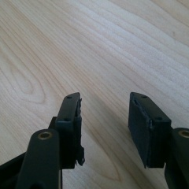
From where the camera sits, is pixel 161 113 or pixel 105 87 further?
pixel 105 87

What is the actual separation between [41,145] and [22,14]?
0.139 metres

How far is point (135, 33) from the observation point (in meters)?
0.133

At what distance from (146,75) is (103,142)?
57mm

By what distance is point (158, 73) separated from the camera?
12.3cm

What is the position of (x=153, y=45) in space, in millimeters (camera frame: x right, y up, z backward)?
(44, 37, -128)

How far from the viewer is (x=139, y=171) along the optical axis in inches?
4.31

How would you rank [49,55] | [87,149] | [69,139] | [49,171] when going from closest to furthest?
[49,171] < [69,139] < [87,149] < [49,55]

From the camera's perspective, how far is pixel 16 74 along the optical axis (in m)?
0.140

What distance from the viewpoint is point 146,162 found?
0.244 feet

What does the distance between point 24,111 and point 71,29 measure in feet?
0.252

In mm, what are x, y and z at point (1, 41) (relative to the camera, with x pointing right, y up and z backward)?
(-83, 48, -151)

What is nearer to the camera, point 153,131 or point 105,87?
point 153,131

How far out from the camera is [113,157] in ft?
0.373

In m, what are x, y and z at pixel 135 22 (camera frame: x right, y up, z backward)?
(0.032, 0.057, -0.135)

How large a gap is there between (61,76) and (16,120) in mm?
48

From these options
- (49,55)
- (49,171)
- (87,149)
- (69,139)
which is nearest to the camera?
(49,171)

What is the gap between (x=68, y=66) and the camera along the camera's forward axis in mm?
135

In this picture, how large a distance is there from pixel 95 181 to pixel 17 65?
0.109 m

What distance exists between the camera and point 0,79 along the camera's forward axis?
0.141 meters

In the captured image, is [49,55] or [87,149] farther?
[49,55]

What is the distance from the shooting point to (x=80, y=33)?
0.140m

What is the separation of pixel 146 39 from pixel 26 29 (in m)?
0.103
